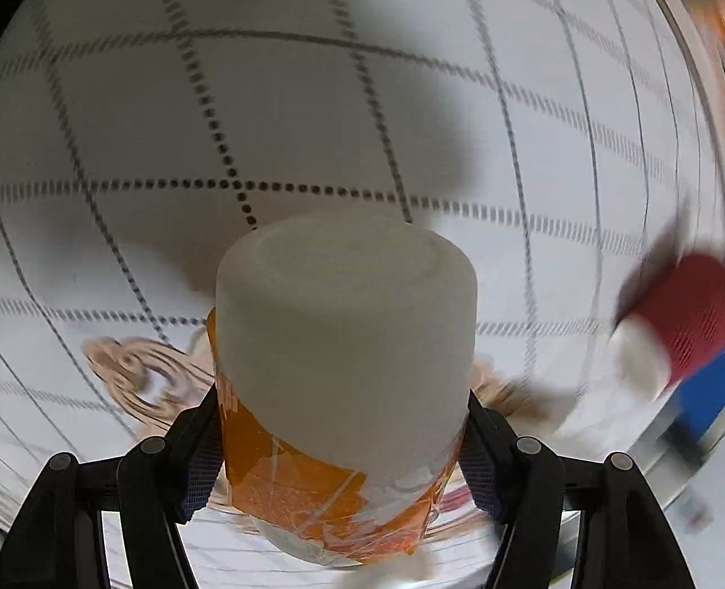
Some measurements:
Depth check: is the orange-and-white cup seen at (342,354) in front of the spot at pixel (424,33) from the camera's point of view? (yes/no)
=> yes
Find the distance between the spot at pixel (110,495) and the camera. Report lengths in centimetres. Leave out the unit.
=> 6.1
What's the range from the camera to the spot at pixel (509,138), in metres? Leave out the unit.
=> 0.129
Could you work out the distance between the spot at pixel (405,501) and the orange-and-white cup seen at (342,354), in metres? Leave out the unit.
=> 0.052
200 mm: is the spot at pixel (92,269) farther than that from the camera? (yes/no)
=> no
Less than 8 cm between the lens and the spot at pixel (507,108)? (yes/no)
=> no
